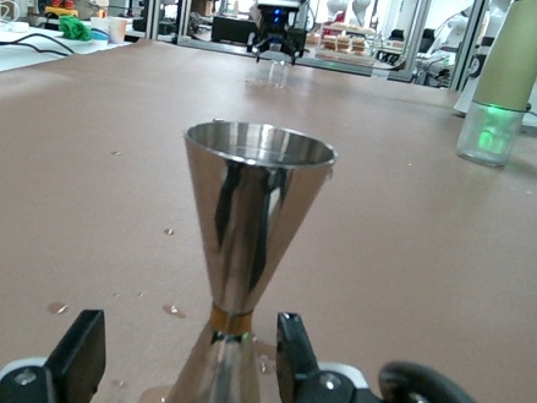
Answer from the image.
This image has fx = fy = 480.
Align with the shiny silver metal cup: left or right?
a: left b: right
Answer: b: right
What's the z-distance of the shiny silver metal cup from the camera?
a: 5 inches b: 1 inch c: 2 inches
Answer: a: 5 inches
